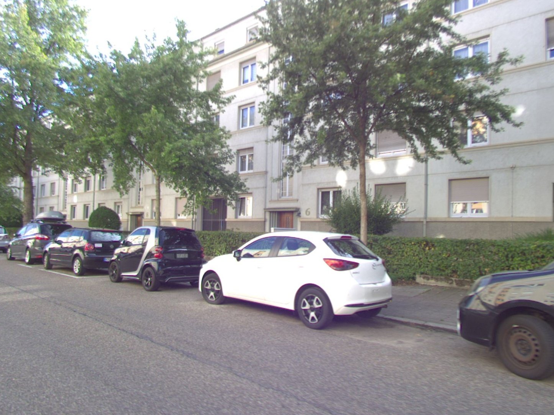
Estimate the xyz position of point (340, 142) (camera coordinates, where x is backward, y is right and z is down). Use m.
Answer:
(-12.77, 2.10, -2.10)

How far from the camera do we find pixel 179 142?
590 inches

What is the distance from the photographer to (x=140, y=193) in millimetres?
35260

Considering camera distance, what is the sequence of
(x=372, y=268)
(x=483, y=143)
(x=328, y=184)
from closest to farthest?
(x=372, y=268), (x=483, y=143), (x=328, y=184)

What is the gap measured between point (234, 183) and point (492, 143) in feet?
37.5

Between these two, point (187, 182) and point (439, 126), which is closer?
point (439, 126)

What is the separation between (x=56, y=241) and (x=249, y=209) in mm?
14745

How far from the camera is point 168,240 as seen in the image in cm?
909

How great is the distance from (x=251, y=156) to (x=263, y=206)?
397 cm

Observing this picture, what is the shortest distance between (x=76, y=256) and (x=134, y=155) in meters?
6.89

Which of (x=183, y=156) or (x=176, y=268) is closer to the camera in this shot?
(x=176, y=268)

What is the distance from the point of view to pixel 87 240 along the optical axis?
1130 cm

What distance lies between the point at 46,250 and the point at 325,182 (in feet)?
45.6

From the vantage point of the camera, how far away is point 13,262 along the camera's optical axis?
15.3 metres

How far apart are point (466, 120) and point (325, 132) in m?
3.76

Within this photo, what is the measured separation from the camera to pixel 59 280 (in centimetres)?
1011

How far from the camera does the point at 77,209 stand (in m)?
43.1

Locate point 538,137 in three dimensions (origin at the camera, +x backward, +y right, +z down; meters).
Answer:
(-15.18, 10.26, -2.67)

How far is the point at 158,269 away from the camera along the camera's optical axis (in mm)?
8661

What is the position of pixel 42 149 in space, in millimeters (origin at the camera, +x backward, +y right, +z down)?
(-30628, -18973, -4587)

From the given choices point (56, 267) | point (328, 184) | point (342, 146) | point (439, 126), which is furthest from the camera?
point (328, 184)

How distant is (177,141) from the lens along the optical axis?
1538 cm

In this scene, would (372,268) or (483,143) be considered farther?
(483,143)
